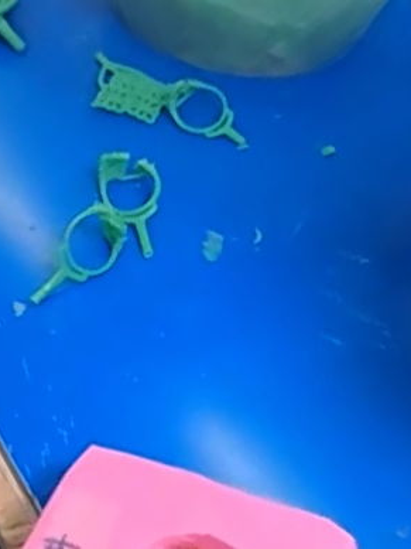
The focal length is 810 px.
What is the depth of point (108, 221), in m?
0.273
